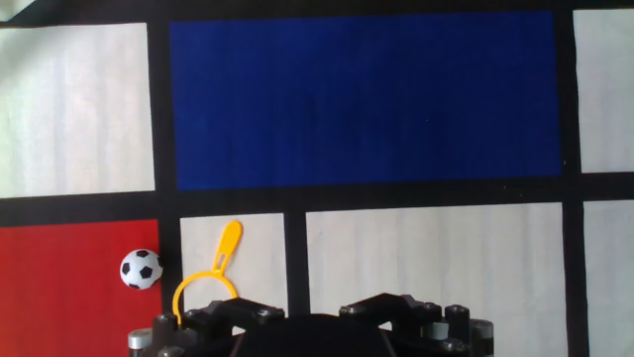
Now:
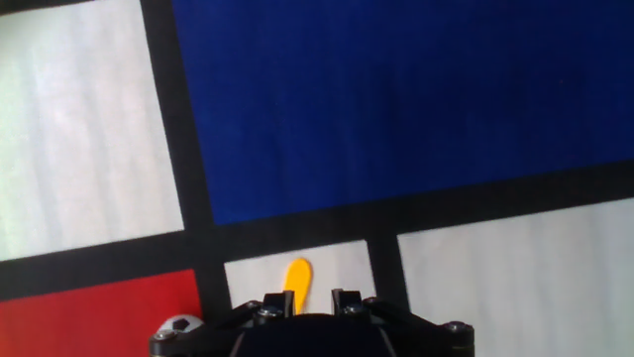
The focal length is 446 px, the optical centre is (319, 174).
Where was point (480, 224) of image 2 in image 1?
[363, 211]
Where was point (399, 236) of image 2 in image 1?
[307, 213]
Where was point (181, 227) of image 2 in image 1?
[153, 188]
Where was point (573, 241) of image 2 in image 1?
[425, 230]
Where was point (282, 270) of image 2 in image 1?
[221, 227]
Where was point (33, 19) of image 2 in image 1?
[69, 31]
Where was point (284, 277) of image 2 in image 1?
[222, 232]
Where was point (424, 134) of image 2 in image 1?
[331, 144]
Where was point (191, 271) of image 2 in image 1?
[156, 220]
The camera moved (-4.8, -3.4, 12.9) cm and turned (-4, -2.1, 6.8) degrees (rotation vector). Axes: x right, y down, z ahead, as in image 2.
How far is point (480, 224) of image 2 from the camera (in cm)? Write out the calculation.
Same point in image 1: (363, 211)
Lens distortion: small
Without the rotation = (363, 211) rotated by (4, 2.1, -6.8) degrees = (382, 174)
Shift in x = 382 - 480 = -98 px
Pixels from centre = 382 - 319 = 63 px
Depth = (focal length · move right - pixels from centre · move ahead) / shift = (446 · (-4.8) - 63 · 12.9) / (-98) = (-2140.8 - 812.7) / (-98) = -2953.5 / (-98) = 30.1 cm
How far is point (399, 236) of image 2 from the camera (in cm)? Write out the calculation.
Same point in image 1: (307, 213)
Lens distortion: small
Without the rotation = (307, 213) rotated by (4, 2.1, -6.8) degrees = (326, 182)
Shift in x = 326 - 399 = -73 px
Pixels from centre = 326 - 319 = 7 px
Depth = (focal length · move right - pixels from centre · move ahead) / shift = (446 · (-4.8) - 7 · 12.9) / (-73) = (-2140.8 - 90.3) / (-73) = -2231.1 / (-73) = 30.6 cm
